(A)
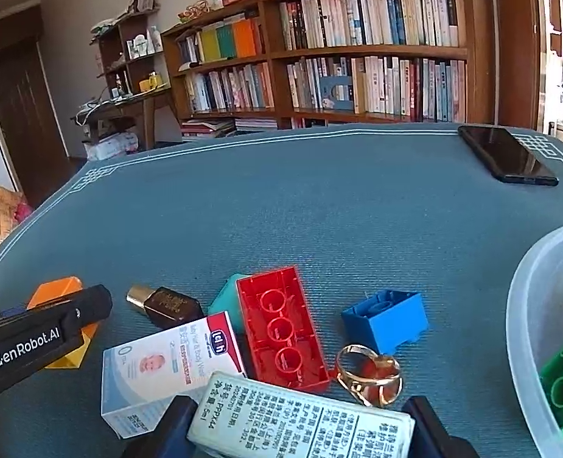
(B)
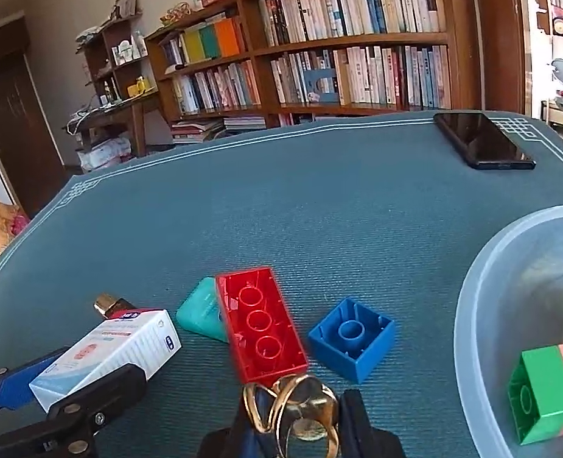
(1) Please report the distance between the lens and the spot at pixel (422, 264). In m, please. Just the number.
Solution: 0.229
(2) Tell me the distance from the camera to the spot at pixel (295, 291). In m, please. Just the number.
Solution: 0.234
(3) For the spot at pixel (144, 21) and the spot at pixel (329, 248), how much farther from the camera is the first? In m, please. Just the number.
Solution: 1.754
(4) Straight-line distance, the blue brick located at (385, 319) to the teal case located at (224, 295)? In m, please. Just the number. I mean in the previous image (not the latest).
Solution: 0.099
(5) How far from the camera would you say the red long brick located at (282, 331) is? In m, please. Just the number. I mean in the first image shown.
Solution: 0.173
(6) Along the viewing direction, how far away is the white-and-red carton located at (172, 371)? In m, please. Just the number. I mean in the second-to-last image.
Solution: 0.163
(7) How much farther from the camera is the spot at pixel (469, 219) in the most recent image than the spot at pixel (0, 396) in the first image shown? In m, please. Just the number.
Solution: 0.071
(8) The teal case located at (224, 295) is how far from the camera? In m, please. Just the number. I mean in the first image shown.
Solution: 0.219
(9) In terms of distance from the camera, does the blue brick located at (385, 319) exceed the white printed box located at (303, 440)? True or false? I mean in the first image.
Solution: True.
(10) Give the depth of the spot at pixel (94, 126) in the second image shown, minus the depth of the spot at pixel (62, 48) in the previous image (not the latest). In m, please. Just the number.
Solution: -1.281
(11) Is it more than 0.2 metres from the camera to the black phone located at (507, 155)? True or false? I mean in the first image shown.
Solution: True.
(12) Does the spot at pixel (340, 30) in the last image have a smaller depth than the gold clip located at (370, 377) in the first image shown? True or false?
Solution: False.
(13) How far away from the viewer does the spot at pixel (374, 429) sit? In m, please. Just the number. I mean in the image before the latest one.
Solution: 0.086
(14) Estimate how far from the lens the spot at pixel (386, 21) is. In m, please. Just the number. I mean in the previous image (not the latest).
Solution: 1.070
